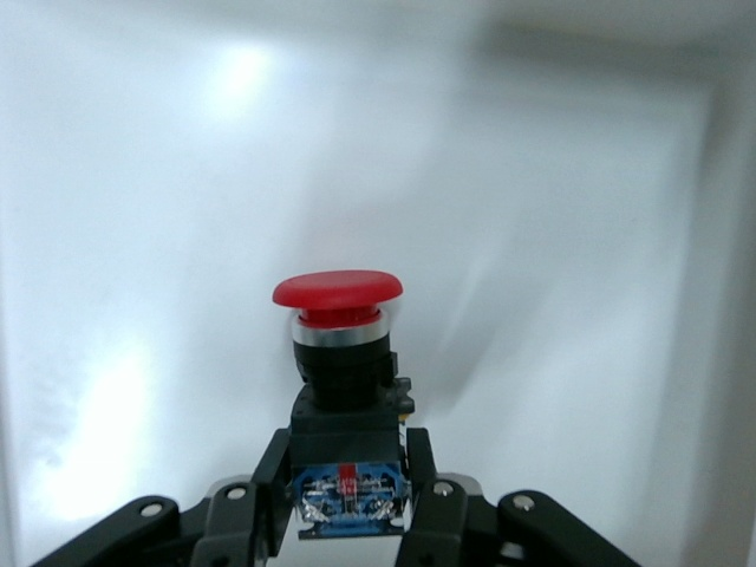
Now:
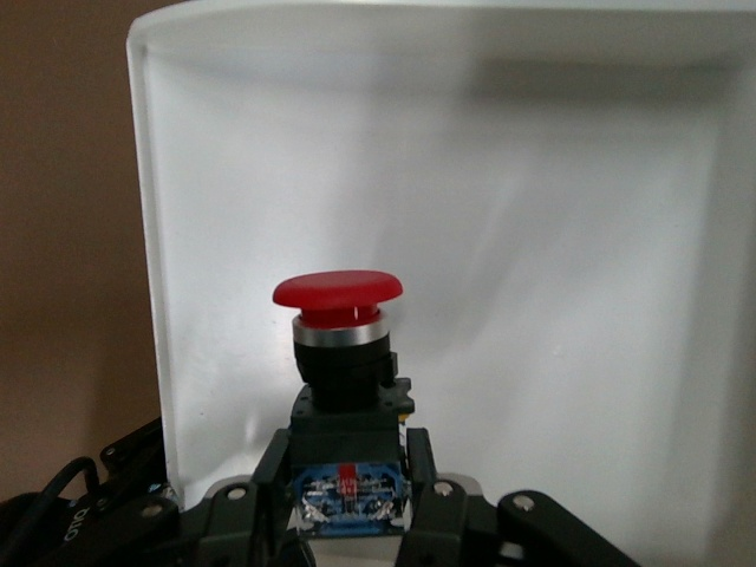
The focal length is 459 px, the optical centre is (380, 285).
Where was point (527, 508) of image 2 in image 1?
on the gripper
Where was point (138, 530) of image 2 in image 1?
on the gripper
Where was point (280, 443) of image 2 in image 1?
on the gripper
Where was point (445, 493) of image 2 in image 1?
on the gripper
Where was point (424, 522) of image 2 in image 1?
on the gripper
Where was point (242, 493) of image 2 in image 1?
on the gripper
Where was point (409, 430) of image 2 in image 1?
on the gripper
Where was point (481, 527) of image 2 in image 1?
on the gripper
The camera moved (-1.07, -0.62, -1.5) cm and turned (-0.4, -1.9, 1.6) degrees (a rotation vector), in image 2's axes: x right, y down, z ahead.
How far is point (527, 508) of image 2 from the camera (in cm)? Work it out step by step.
In image 1: it moves with the camera, so can't triangulate
Depth by eye: about 10.5 cm
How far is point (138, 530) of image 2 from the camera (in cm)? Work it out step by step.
In image 1: it moves with the camera, so can't triangulate
Depth by eye: about 10.1 cm
